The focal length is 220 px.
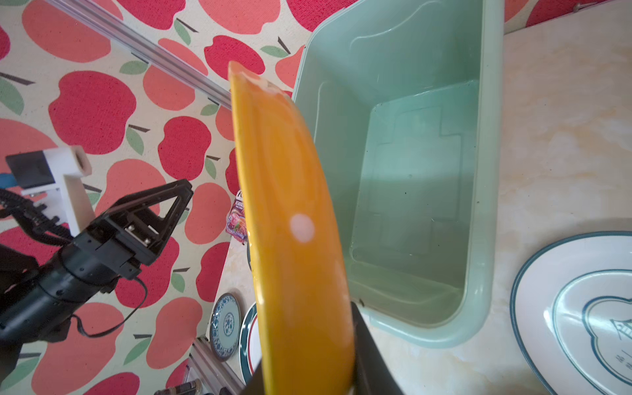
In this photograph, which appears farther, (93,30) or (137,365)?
(137,365)

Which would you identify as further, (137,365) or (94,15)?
(137,365)

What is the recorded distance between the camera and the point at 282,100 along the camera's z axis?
7.4 cm

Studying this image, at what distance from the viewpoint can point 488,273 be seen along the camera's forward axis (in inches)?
5.59

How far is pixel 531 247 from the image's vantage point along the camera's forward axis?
27.1cm

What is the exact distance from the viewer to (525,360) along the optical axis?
251 mm

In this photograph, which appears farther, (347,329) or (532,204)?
(532,204)

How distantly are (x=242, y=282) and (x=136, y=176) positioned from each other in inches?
15.38

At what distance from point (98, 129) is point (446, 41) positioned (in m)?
0.75

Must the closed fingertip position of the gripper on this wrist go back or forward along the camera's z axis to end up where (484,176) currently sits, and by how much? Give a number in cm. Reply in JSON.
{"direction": "forward", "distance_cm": 6.1}

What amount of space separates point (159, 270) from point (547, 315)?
0.82m

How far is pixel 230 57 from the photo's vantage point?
58.0 centimetres

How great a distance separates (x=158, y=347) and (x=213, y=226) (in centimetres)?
34.6

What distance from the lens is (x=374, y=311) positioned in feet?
0.60

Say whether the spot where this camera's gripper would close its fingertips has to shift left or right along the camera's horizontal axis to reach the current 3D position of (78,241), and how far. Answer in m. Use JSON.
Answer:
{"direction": "left", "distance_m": 0.230}

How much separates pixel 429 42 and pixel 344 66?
0.441 feet

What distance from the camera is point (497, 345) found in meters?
0.27

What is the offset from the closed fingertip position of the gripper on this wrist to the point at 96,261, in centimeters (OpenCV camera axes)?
(-23.6, 2.3, 14.1)

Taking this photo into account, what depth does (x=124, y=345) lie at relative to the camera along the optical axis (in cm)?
58.3

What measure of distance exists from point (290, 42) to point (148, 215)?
1.392 feet

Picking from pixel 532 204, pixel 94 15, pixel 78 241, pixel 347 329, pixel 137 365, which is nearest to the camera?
pixel 347 329

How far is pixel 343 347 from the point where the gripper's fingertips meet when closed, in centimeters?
3.3

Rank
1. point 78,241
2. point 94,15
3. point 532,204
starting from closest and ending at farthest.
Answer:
point 78,241, point 532,204, point 94,15

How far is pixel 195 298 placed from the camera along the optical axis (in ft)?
2.32

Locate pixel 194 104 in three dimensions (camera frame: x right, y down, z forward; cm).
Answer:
(-39.5, -24.6, 69.4)

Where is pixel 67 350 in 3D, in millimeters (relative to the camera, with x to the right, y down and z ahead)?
(-579, 349, 510)

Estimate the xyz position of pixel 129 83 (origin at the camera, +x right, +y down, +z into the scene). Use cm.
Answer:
(-49.6, -25.7, 57.6)
